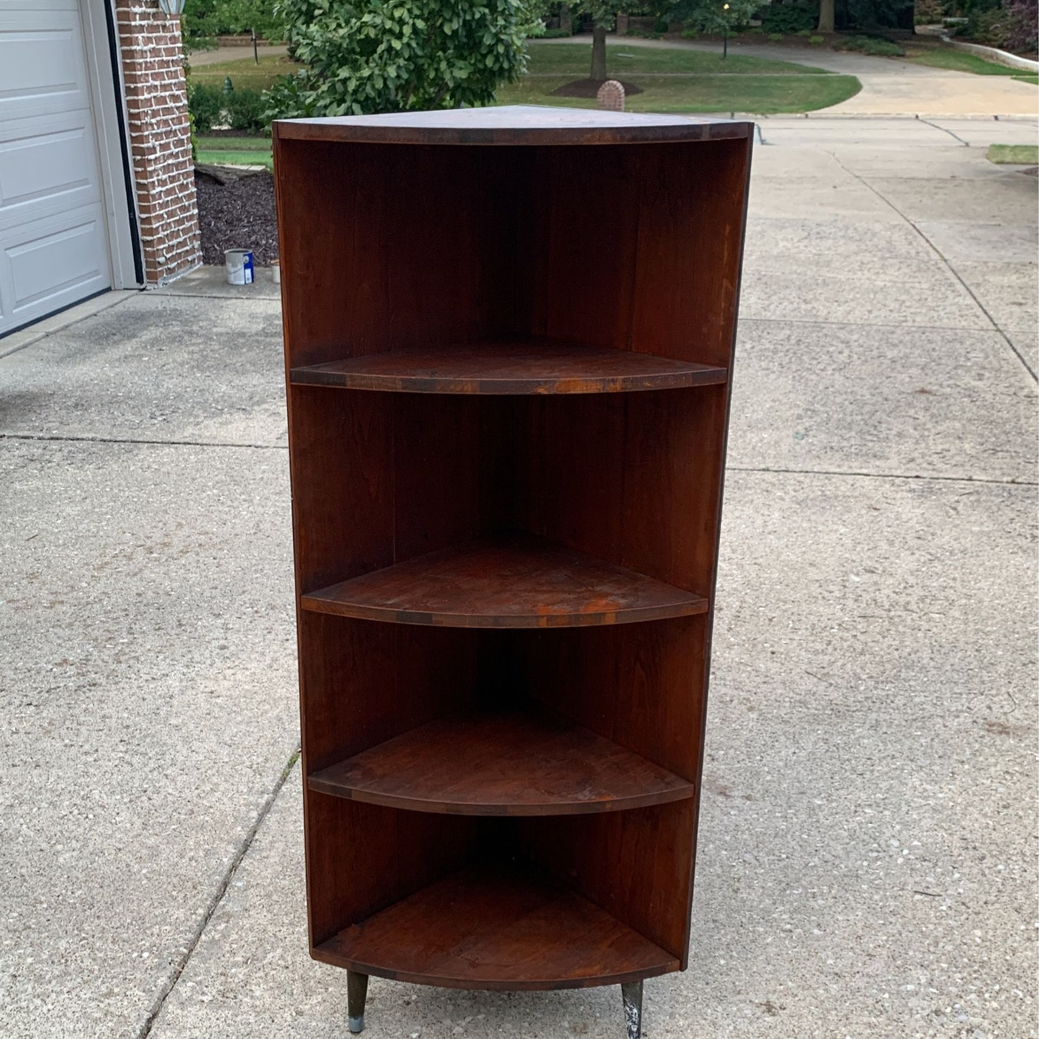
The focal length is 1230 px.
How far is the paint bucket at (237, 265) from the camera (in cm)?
1014.1
